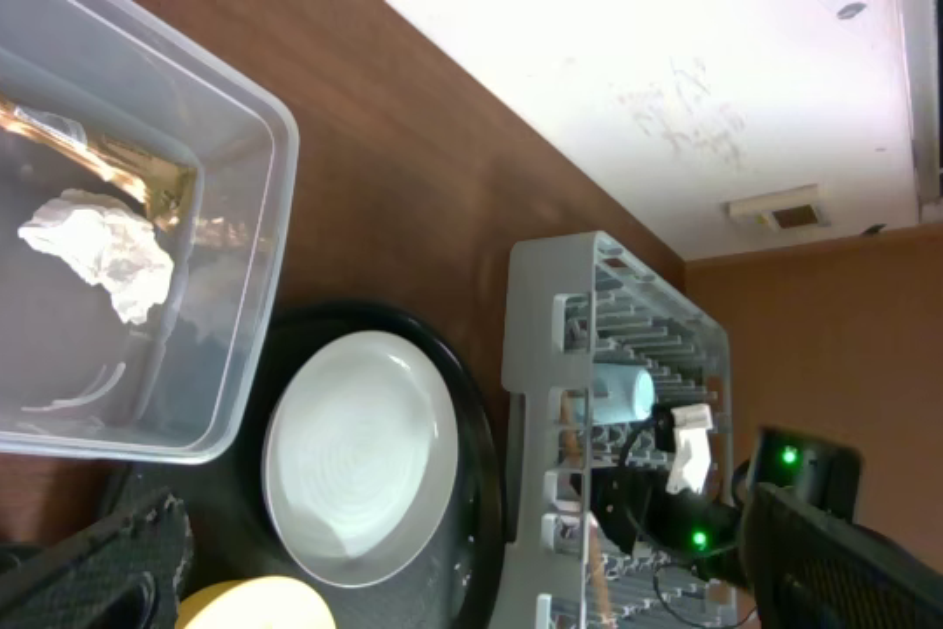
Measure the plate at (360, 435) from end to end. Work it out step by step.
Physical size ≈ 18.7 cm
Edges: (359, 332), (359, 586)
Size in pixels = 586 - 332 = 254 px
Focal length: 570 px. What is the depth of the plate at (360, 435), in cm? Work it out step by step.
Depth = focal length × physical size / size in pixels = 570 × 18.7 / 254 = 42.0 cm
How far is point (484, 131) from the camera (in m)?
0.626
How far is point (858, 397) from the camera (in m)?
0.893
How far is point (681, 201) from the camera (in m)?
0.870
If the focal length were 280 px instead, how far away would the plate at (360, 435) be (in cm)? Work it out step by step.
Depth = focal length × physical size / size in pixels = 280 × 18.7 / 254 = 20.6 cm
